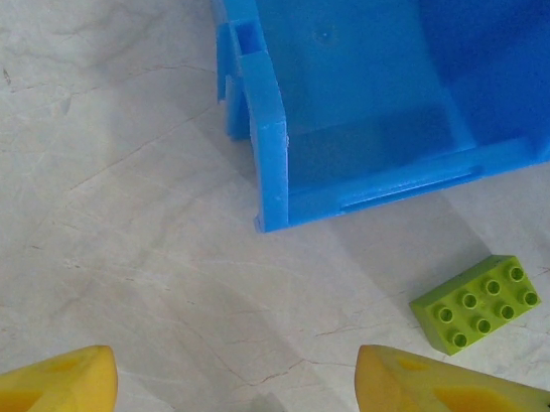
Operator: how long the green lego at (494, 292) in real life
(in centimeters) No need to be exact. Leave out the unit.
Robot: 6
